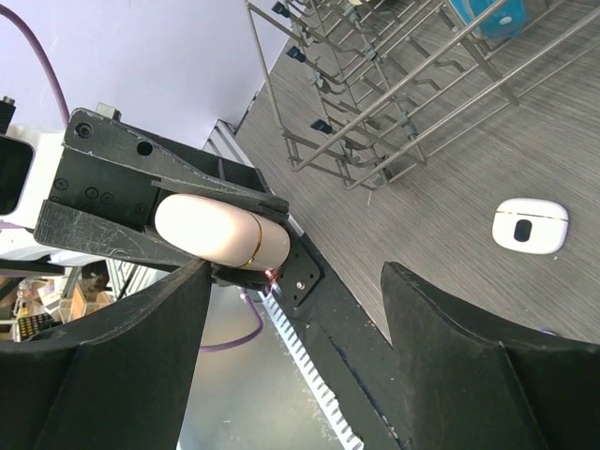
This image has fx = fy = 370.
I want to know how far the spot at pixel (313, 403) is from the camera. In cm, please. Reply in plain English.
Along the camera's viewing axis, the spot at pixel (313, 403) is 45.1 cm out.
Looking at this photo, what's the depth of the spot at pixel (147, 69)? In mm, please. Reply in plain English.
Relative to the camera, the spot at pixel (147, 69) sits at a depth of 591 mm.
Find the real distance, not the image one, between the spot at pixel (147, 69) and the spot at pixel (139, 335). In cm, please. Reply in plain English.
Measured point to point, the spot at pixel (147, 69) and the spot at pixel (139, 335) are 61.5 cm apart.
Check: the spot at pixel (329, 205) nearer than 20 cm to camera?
No.
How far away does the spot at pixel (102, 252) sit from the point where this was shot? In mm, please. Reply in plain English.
The distance from the camera to the spot at pixel (102, 252) is 179 mm.
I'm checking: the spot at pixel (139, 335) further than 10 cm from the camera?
No.
